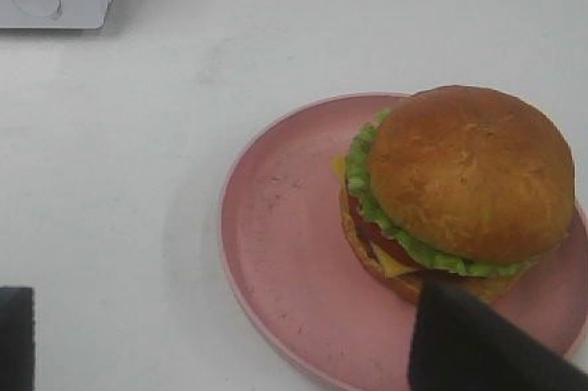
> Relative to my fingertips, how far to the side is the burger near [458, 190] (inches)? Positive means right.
4.5
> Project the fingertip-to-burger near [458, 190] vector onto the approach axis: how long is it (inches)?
7.2
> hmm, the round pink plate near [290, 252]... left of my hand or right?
right
